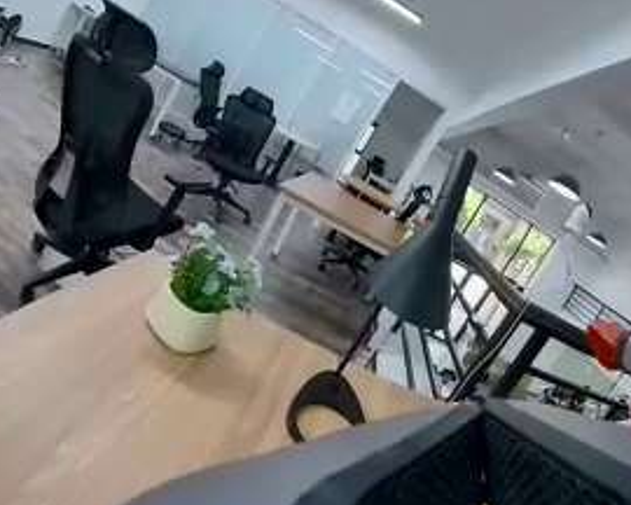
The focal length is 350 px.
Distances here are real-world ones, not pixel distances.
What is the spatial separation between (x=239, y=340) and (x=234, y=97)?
126.86 inches

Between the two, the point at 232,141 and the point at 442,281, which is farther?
the point at 232,141

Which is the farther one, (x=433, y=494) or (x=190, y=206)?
(x=190, y=206)

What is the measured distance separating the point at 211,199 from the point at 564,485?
3.67 metres

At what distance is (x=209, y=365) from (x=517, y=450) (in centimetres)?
60.8

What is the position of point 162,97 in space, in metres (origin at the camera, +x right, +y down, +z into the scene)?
(-2.097, -1.920, 4.627)

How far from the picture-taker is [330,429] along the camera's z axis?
60.2 centimetres

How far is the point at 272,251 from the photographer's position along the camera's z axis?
314.8 cm

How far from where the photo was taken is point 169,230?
1608 millimetres

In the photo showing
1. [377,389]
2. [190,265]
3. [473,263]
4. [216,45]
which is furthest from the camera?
[216,45]

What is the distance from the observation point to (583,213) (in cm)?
102.9

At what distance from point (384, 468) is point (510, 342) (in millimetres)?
1413

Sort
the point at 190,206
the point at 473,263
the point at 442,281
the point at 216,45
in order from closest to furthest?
the point at 442,281, the point at 473,263, the point at 190,206, the point at 216,45

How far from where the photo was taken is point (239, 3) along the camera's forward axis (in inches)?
196.84

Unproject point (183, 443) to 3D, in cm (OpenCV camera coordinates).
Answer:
(-18.7, 24.4, 47.0)

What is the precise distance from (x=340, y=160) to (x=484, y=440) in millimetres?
5563

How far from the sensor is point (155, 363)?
57.3cm

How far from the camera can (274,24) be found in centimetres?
504.8

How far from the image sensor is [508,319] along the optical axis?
1202 mm

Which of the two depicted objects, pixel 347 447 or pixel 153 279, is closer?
pixel 347 447

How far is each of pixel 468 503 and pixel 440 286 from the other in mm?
418

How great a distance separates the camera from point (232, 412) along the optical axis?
1.824ft

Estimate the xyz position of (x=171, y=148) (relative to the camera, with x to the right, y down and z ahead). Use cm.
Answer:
(-171.5, -115.0, 426.1)
